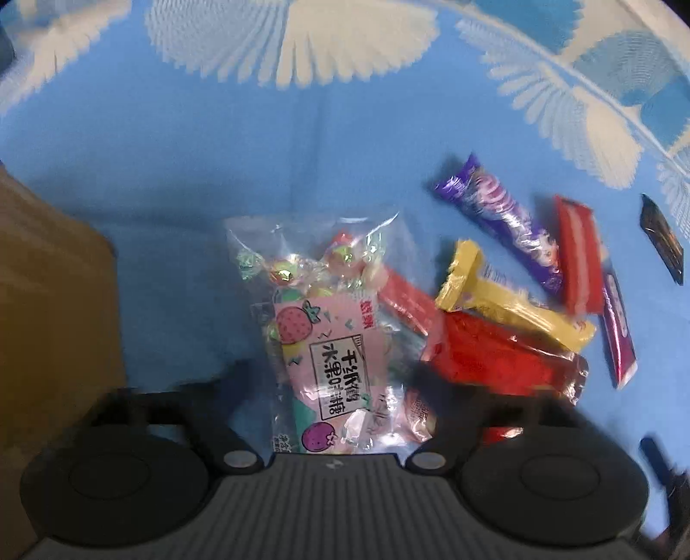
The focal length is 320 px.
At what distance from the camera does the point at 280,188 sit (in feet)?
0.541

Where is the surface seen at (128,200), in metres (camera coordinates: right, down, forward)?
(-0.122, -0.051, 0.153)

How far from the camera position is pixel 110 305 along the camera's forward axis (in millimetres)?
138

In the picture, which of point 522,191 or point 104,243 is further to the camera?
point 522,191

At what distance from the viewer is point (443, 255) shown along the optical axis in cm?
17.1

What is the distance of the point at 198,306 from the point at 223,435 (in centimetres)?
9.8

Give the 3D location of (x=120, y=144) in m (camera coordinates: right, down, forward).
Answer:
(-0.139, -0.092, 0.156)

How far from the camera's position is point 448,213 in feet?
0.578

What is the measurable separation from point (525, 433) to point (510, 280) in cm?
13.7

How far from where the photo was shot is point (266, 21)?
18.0 centimetres

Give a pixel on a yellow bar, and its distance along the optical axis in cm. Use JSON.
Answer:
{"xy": [513, 302], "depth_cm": 15.5}

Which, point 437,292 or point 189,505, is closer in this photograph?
point 189,505

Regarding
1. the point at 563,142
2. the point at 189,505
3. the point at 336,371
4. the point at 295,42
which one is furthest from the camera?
the point at 563,142

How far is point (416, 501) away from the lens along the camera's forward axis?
47 mm

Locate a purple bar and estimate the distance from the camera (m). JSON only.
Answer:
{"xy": [505, 220], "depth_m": 0.164}

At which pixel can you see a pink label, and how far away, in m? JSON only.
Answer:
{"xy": [328, 336], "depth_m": 0.135}

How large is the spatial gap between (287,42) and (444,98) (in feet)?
0.397

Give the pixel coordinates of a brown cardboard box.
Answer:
(48, 310)

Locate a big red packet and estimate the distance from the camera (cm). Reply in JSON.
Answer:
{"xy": [496, 358], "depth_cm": 15.6}

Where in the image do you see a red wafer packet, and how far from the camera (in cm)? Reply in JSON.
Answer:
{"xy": [578, 254], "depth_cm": 17.3}

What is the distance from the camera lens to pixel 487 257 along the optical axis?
6.94 inches

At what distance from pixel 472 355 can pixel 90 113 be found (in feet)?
0.982

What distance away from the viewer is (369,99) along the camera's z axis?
0.182m
